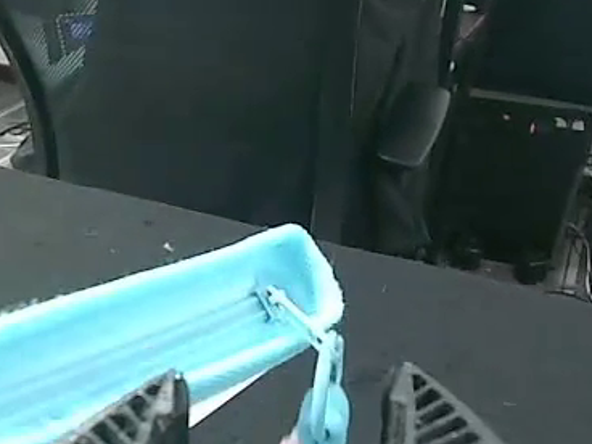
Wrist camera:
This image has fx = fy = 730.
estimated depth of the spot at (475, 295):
41.5 cm
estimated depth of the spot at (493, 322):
39.7 cm
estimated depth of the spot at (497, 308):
40.7 cm
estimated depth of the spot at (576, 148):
133.3 cm
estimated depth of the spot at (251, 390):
35.1 cm
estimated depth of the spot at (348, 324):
39.2 cm
